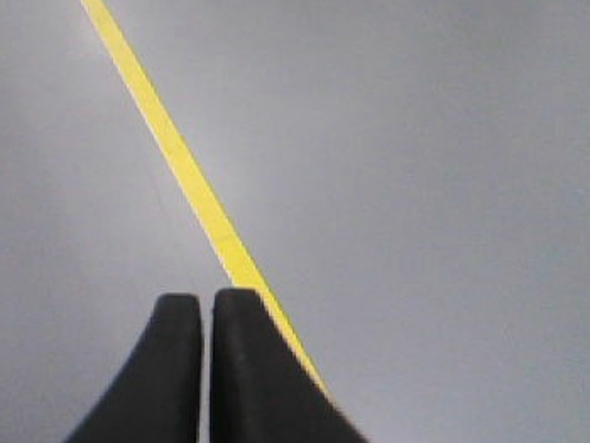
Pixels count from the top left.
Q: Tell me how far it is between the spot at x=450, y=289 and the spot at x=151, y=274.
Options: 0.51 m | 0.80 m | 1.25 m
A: 0.51 m
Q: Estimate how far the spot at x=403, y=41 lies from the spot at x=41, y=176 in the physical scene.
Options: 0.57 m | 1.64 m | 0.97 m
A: 0.97 m
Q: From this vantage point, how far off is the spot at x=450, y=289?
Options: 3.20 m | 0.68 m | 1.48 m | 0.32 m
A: 1.48 m
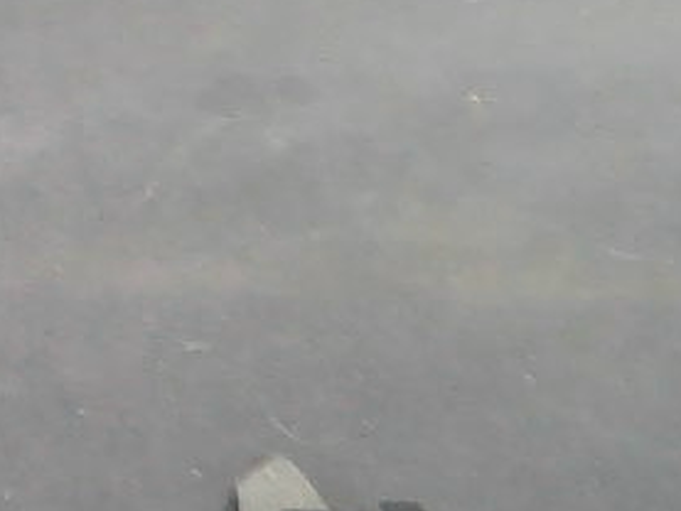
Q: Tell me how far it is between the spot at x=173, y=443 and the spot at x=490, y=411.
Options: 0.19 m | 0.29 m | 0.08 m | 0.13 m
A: 0.13 m
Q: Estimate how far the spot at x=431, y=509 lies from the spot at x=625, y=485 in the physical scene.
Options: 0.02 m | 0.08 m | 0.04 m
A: 0.08 m
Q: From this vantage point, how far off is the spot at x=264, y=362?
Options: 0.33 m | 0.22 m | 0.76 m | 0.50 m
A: 0.50 m
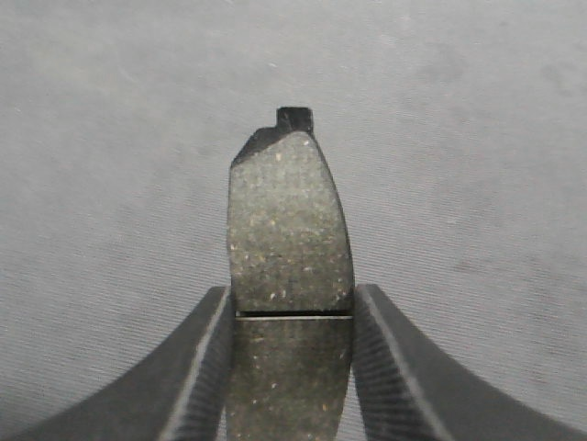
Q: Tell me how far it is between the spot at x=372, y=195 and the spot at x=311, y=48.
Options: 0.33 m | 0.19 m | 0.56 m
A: 0.19 m
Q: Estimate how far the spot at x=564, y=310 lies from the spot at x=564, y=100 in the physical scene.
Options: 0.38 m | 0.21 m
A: 0.21 m
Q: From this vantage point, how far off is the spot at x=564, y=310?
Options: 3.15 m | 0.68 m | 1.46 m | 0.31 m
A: 0.31 m
